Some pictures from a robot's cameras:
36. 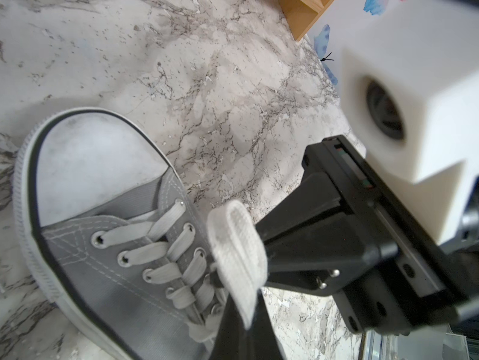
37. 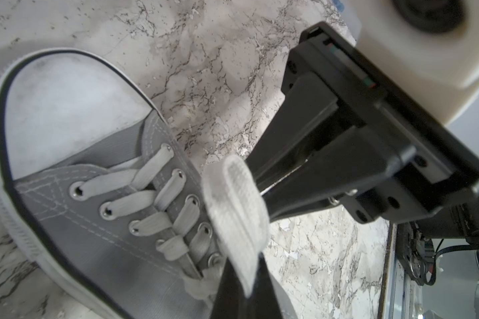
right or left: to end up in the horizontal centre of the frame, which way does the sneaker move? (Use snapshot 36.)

right

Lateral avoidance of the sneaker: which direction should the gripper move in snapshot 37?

right

